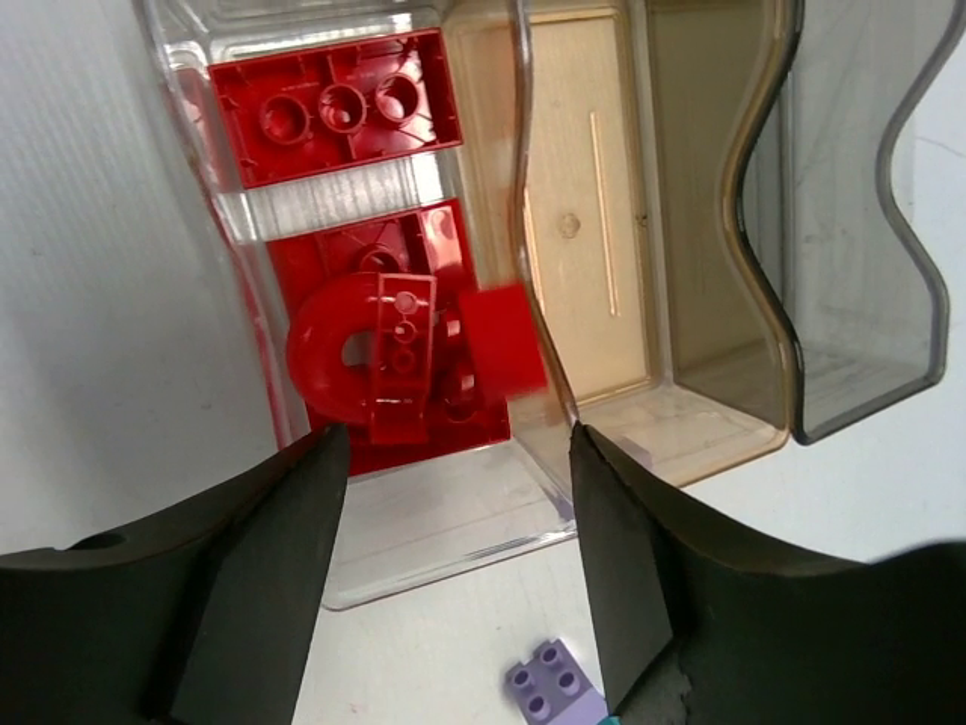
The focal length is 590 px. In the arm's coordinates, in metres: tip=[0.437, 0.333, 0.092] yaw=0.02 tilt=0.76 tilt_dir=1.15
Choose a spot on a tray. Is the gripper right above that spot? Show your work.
Tray: at (439, 538)
Going straight down, the gripper lands at: (425, 406)
Error right in the picture ≈ 0.002 m
Error up in the picture ≈ -0.039 m
Picture right, in the arm's axes = (cos(yaw), sin(yaw)) = (cos(0.02), sin(0.02)) = (1.000, 0.020)
Picture up, in the arm's axes = (-sin(yaw), cos(yaw)) = (-0.020, 1.000)
Move = error right × picture right + error up × picture up = 0.002 × (1.000, 0.020) + (-0.039) × (-0.020, 1.000) = (0.003, -0.039) m
New position = tip + move = (0.437, 0.333) + (0.003, -0.039) = (0.440, 0.294) m
Distance to move = √(0.003² + (-0.039)²) = 0.039 m
Lined up (within 0.02 m)? 0.039 ≥ 0.02, so no
